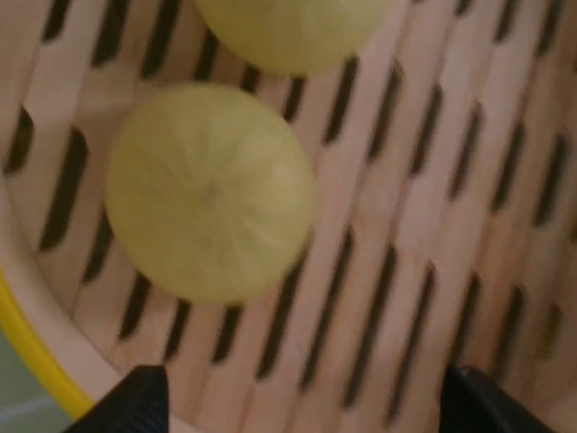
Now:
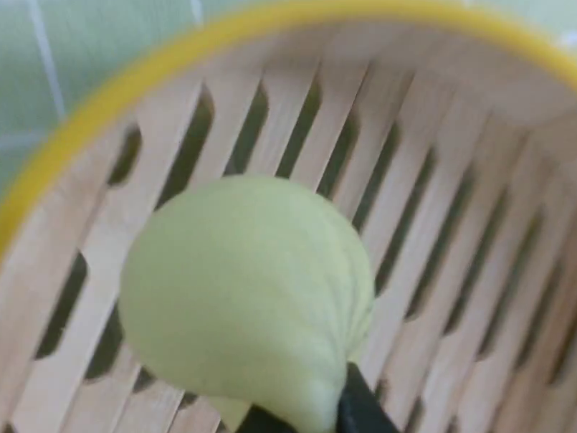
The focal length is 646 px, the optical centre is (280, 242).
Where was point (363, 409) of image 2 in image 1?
on the gripper
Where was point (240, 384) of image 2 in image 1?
moved
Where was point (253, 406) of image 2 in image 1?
on the gripper
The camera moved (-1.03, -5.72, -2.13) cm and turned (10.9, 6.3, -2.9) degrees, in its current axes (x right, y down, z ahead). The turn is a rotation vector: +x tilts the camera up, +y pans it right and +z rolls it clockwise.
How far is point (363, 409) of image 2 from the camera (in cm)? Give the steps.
Same point in image 1: it moves with the camera, so can't triangulate
Estimated depth ≈ 9.6 cm
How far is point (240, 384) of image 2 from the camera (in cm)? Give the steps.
Same point in image 1: it moved, so can't triangulate
Estimated depth ≈ 10.1 cm
